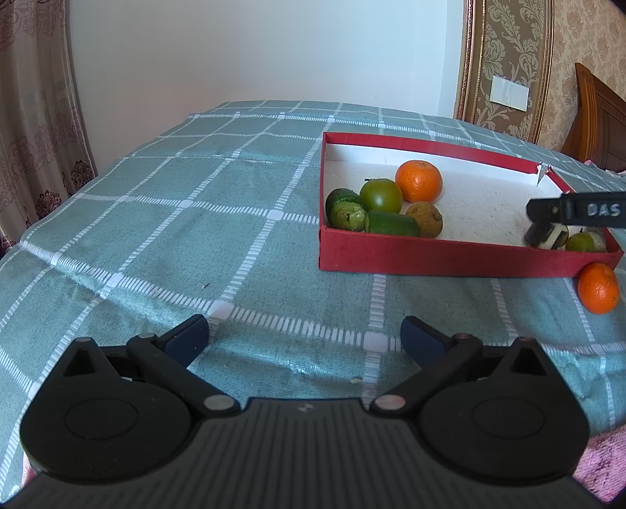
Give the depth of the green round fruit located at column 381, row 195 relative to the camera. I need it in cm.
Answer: 21.0 cm
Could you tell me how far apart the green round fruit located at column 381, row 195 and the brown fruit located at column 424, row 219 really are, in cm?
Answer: 3.7 cm
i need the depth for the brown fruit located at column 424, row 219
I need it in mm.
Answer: 196 mm
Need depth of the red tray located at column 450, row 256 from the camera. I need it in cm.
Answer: 16.8 cm
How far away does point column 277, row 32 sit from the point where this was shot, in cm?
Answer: 64.6 cm
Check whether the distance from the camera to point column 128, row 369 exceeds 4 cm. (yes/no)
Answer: yes
